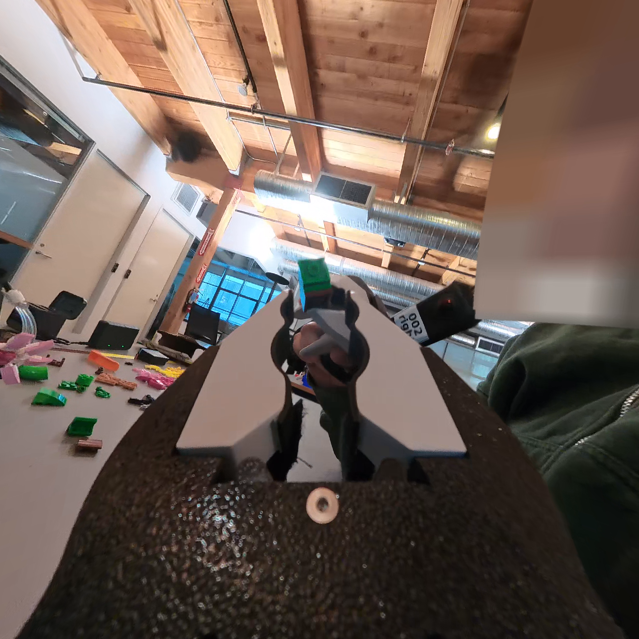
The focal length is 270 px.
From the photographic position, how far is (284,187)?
3.26m

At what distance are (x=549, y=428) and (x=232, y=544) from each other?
0.855 ft

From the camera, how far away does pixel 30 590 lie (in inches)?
4.33

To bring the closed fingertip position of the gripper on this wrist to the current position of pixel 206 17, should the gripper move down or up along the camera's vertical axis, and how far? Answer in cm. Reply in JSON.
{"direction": "up", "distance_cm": 278.2}

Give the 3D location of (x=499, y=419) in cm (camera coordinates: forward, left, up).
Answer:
(7.0, -4.7, -2.6)

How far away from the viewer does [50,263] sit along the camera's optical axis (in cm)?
335.2

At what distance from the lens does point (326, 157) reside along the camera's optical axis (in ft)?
11.91

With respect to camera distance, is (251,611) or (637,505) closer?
(251,611)

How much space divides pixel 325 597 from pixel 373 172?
4.08 m

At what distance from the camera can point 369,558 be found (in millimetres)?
43

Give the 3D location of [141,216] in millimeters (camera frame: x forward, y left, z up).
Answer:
(4193, 2787, 1606)

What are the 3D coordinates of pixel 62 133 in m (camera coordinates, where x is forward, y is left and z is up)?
(3.082, 2.960, 2.133)

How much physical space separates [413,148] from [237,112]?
2.29 metres

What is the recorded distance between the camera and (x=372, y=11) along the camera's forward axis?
2.03 metres

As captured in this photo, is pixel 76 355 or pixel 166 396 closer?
pixel 166 396

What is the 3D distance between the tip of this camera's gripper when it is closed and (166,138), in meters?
5.32

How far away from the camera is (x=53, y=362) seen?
373mm

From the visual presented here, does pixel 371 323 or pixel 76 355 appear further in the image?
pixel 76 355

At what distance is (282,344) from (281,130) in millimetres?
4154

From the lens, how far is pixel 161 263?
492.3 centimetres

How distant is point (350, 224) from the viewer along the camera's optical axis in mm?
3309

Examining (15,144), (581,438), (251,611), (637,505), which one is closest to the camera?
(251,611)

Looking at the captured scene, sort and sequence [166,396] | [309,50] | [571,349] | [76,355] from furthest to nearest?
[309,50] > [76,355] > [571,349] > [166,396]

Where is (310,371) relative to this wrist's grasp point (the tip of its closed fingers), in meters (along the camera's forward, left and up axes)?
(0.128, 0.010, -0.070)

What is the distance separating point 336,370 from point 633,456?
0.18m

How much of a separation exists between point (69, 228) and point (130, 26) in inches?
92.40

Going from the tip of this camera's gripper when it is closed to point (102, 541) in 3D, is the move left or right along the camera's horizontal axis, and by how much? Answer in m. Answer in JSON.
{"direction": "left", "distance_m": 0.039}
